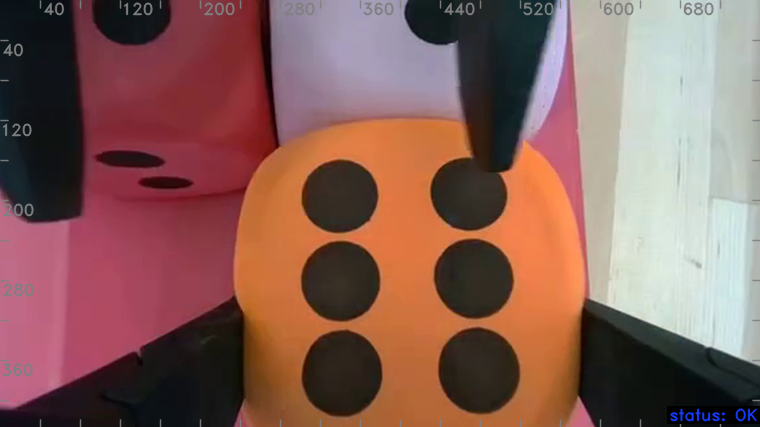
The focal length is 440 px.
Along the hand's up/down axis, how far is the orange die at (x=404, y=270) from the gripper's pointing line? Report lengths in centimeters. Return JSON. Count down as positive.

{"down_cm": -1.3}

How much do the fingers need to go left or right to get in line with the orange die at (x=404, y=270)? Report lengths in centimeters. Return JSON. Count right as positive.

{"right_cm": -0.2}

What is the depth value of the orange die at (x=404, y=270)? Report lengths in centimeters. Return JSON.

{"estimate_cm": 10.2}

